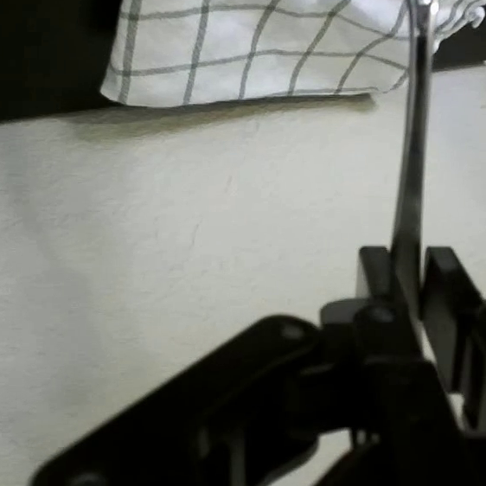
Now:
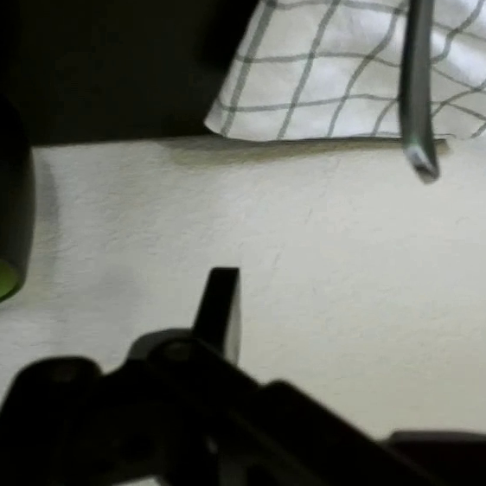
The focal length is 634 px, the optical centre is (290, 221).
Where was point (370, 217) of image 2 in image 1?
[294, 180]
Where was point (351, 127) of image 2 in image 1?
[264, 87]
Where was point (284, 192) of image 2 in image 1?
[200, 160]
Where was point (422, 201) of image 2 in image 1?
[347, 160]
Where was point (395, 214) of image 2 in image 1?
[321, 174]
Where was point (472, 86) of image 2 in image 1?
[383, 32]
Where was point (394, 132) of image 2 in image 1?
[312, 89]
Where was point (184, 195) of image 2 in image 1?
[92, 172]
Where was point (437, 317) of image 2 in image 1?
hidden
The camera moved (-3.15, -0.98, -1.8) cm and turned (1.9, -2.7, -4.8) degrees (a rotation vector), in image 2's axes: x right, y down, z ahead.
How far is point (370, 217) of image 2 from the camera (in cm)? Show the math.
In image 1: (294, 180)
Lens distortion: small
Without the rotation = (294, 180) rotated by (-1.9, 2.7, 4.8) degrees = (326, 203)
Parallax in x = 326 - 370 = -44 px
Pixels from centre = 326 - 290 = 36 px
Depth = (focal length * move right - pixels from centre * move ahead) / parallax = (634 * (-3.15) - 36 * (-1.8)) / (-44) = (-1997.1 - (-64.8)) / (-44) = -1932.3 / (-44) = 43.9 cm
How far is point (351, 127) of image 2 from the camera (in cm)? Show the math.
In image 1: (264, 87)
Lens distortion: small
Without the rotation = (264, 87) rotated by (-1.9, 2.7, 4.8) degrees = (304, 108)
Parallax in x = 304 - 351 = -47 px
Pixels from centre = 304 - 290 = 14 px
Depth = (focal length * move right - pixels from centre * move ahead) / parallax = (634 * (-3.15) - 14 * (-1.8)) / (-47) = (-1997.1 - (-25.2)) / (-47) = -1971.9 / (-47) = 42.0 cm
